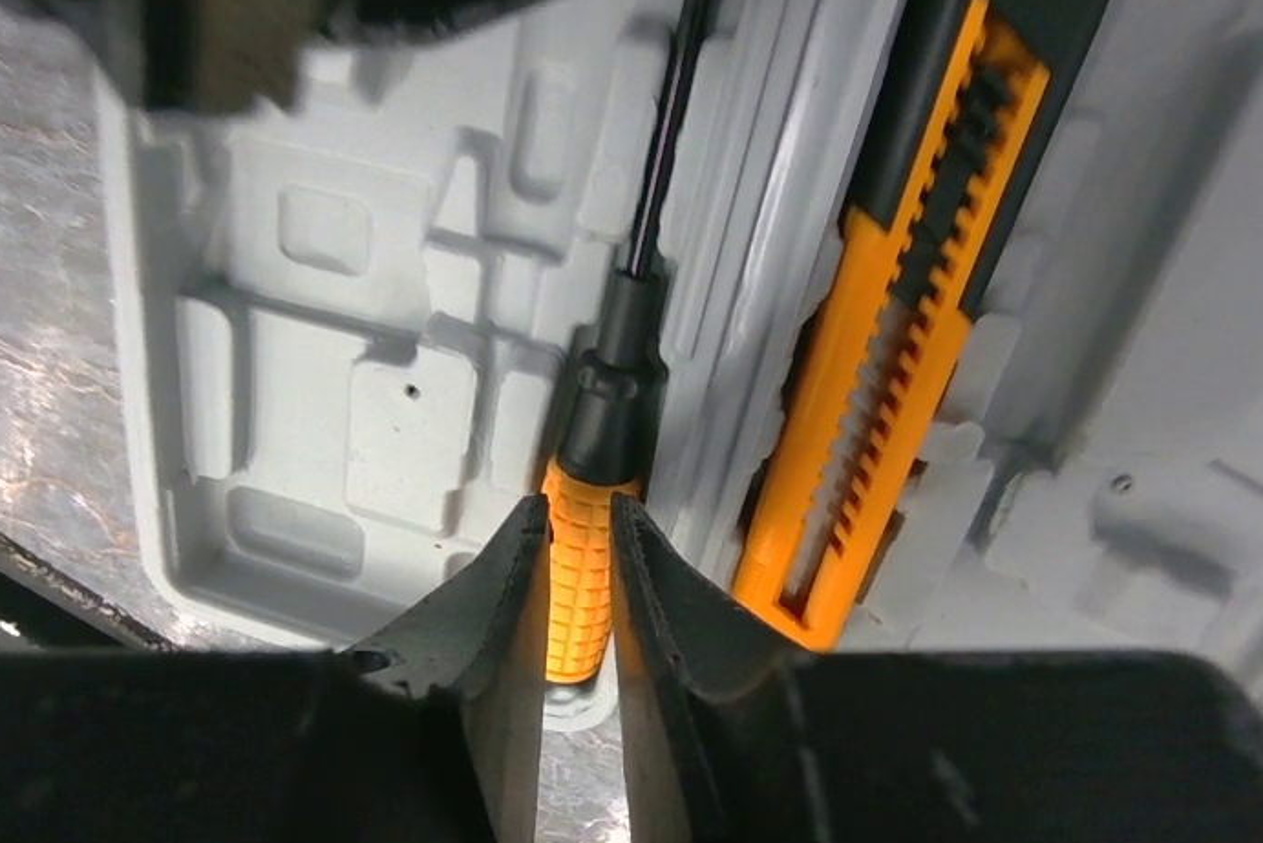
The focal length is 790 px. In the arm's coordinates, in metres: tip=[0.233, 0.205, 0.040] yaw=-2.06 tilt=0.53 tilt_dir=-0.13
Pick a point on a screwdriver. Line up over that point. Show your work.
Screwdriver: at (598, 463)
Where the gripper would land: (590, 488)
Error right in the picture ≈ 0.002 m
Error up in the picture ≈ 0.005 m
Picture right, in the arm's axes = (cos(yaw), sin(yaw)) = (cos(-2.06), sin(-2.06)) = (-0.470, -0.883)
Picture up, in the arm's axes = (-sin(yaw), cos(yaw)) = (0.883, -0.470)
Move = error right × picture right + error up × picture up = 0.002 × (-0.470, -0.883) + 0.005 × (0.883, -0.470) = (0.003, -0.004) m
New position = tip + move = (0.233, 0.205) + (0.003, -0.004) = (0.236, 0.201) m
Distance to move = √(0.003² + (-0.004)²) = 0.005 m
Lined up to begin with (within 0.02 m)? 0.005 < 0.02, so yes
